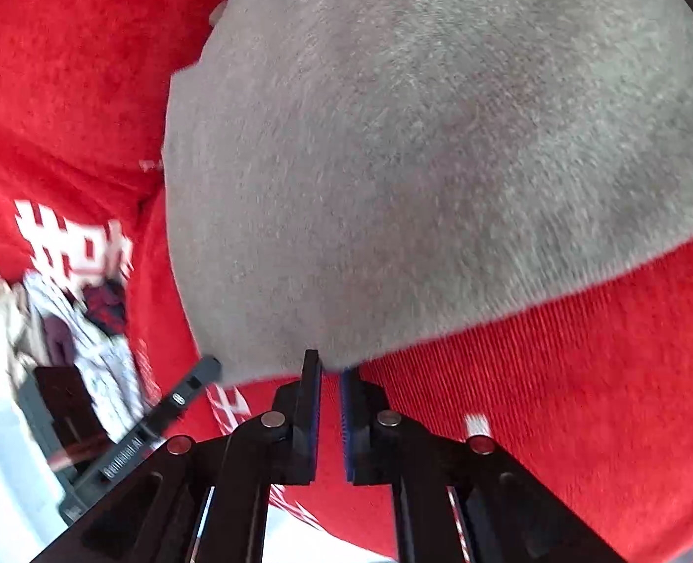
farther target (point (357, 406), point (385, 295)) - point (385, 295)
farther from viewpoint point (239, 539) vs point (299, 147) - point (299, 147)
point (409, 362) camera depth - 11 centimeters
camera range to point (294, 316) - 14 centimeters
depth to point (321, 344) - 13 centimeters
